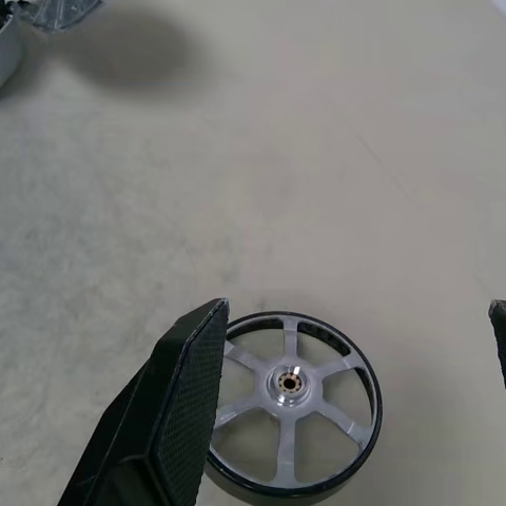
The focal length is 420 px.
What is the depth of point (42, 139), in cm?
19.9
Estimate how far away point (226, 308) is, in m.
0.106
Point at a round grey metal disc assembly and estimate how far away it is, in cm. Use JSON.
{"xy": [288, 382], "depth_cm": 15.2}
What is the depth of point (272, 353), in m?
0.169
